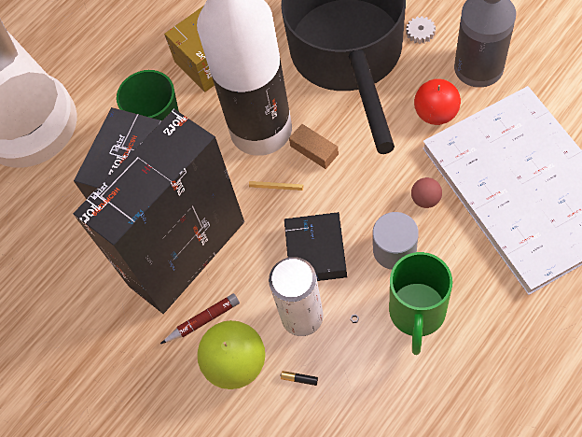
The box at (313, 146) to the pot at (347, 31), how far?
Options: 8.3 inches | 16.1 inches
8.3 inches
The surface at (490, 11) to the surface at (40, 102), how far?
Options: 23.4 inches | 33.9 inches
23.4 inches
The surface at (332, 277) to the mug at (419, 289), how far?
Options: 20.7 inches | 9.4 inches | 4.3 inches | 45.4 inches
4.3 inches
The surface at (526, 177) to the surface at (177, 405), how far?
Options: 9.7 inches | 14.2 inches | 20.7 inches | 6.6 inches
20.7 inches
The surface at (220, 182) to the surface at (416, 191), how far?
Options: 2.0 inches | 10.1 inches | 5.9 inches | 3.4 inches
10.1 inches
